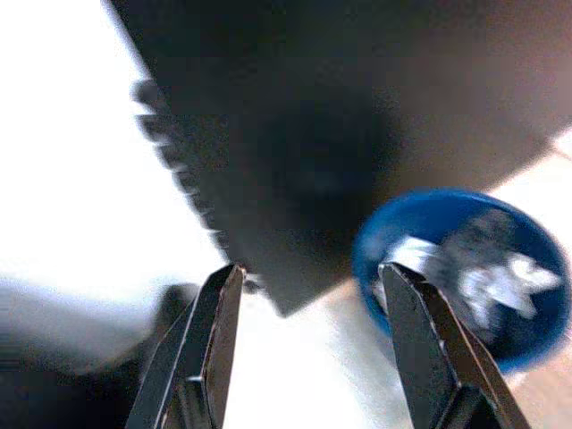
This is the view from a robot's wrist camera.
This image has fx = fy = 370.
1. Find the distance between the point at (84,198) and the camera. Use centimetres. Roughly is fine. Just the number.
48
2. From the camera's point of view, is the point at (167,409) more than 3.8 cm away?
Yep.
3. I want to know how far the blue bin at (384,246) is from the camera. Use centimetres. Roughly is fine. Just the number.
66
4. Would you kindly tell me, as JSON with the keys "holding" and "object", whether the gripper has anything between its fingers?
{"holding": false, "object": null}
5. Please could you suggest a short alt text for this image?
Two dark gripper fingers above a pale floor, near a blue bin with crumpled contents.
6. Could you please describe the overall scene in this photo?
A blurry, tilted view looks past two dark gripper fingers towards a pale floor. A round blue container holding crumpled white and dark material sits on the right, beside a large dark surface that has a row of notches along one edge. The left side is very bright, with a dark shape in the lower corner.
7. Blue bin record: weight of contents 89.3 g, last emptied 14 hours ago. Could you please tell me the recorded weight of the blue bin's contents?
89.3 g
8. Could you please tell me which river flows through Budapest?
The Danube
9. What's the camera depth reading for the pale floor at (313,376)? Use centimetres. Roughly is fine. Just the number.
74
